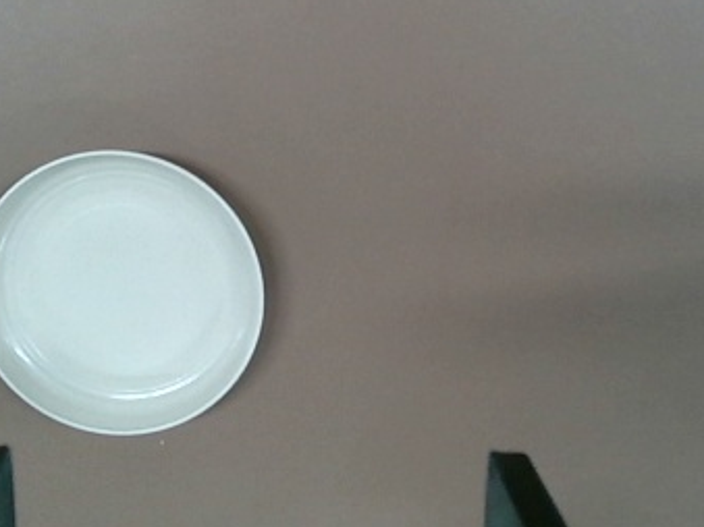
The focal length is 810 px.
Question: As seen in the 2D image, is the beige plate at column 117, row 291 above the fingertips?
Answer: yes

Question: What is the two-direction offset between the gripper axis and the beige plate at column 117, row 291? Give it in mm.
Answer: left by 119 mm, down by 65 mm

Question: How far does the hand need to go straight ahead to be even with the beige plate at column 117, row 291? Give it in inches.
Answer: 15.3 in

